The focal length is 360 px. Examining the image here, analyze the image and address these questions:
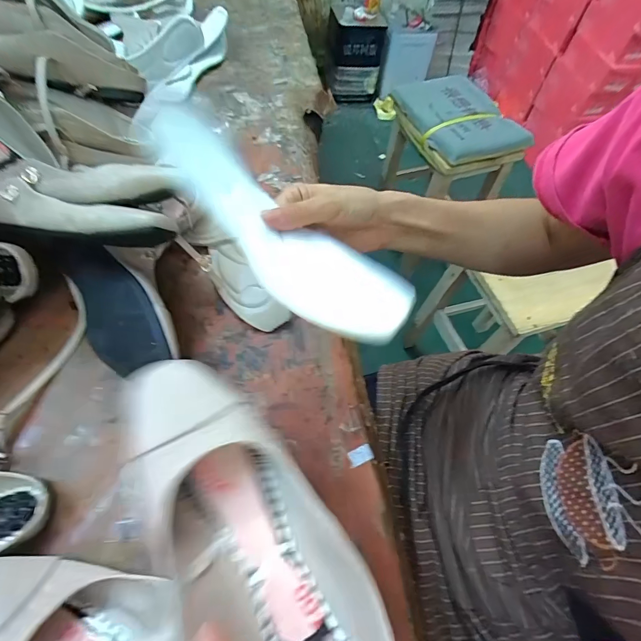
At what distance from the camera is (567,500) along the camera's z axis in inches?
10.19

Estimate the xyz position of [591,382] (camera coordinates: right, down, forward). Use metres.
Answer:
(0.165, 0.038, 0.222)

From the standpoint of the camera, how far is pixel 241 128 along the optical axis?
636 mm

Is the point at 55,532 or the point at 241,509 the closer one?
the point at 241,509

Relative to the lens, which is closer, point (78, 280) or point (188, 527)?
point (188, 527)

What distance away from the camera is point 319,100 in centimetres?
67.3

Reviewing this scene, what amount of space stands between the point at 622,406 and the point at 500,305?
1.810ft

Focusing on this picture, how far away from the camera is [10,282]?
40.5 cm

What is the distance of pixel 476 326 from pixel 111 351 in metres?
1.151

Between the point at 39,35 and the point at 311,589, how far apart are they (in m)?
0.660

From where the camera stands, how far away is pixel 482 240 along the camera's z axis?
359mm

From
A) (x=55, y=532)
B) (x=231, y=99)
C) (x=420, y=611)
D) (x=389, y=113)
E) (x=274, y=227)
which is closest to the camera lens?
(x=274, y=227)

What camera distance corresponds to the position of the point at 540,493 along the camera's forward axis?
0.283 m

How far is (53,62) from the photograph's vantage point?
454 mm

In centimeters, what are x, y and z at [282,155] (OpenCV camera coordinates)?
(-6.3, -27.2, 59.9)

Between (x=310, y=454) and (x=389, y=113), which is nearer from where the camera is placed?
(x=310, y=454)

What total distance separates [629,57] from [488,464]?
5.287 feet

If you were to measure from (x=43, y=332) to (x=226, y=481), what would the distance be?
316 millimetres

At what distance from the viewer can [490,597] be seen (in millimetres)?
340

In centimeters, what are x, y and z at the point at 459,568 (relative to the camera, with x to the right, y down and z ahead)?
(13.9, 24.8, 36.4)

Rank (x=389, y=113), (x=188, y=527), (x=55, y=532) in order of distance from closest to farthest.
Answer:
(x=188, y=527), (x=55, y=532), (x=389, y=113)

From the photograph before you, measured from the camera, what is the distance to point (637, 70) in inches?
50.15

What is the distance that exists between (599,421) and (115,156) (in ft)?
1.893
